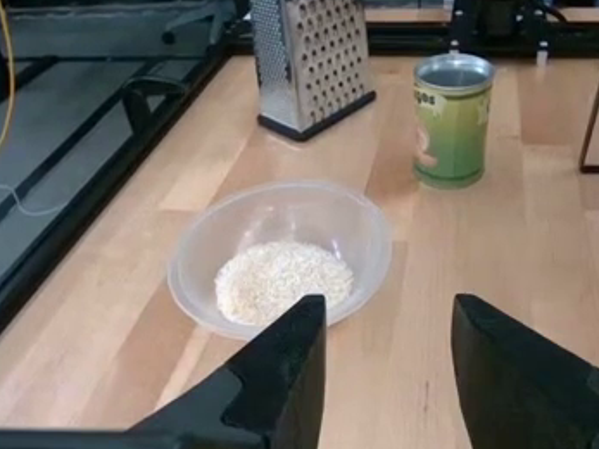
Verify: point (285, 11) has smaller depth from the camera than point (157, 38). Yes or no? -> yes
What's the 3D distance point (197, 206) to point (118, 384)? -> 0.192 m
Can you tell if point (44, 94) is closer to the camera than point (197, 206)? Yes or no? -> no
Find the distance between point (239, 178) and the camera. -> 0.553 m
the depth at point (118, 384)? -> 0.381 m
